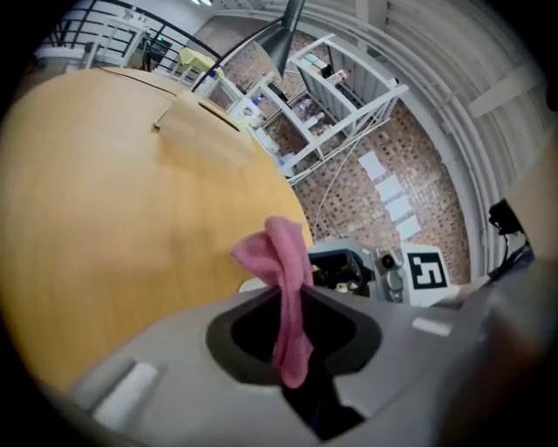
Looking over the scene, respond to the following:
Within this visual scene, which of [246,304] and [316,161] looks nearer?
[246,304]

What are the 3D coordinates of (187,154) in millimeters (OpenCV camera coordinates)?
(-211, -146, 228)

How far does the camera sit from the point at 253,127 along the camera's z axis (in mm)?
1178

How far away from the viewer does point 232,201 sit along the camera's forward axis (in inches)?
11.13

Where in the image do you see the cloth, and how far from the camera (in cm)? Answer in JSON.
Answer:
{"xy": [282, 253], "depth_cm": 10.8}

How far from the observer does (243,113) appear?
0.417m

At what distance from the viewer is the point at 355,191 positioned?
1.307 meters

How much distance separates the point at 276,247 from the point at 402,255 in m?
0.158

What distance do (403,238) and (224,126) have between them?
5.789 ft

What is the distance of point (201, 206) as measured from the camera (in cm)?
21.2

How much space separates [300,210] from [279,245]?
50.7cm

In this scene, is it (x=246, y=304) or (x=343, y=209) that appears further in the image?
(x=343, y=209)

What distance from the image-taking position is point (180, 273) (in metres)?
0.137

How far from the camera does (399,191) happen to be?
3.641 feet

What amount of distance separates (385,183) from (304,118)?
1.184m

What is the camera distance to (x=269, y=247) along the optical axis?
0.113 meters

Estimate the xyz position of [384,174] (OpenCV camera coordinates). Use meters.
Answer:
(1.049, -0.496, 1.149)
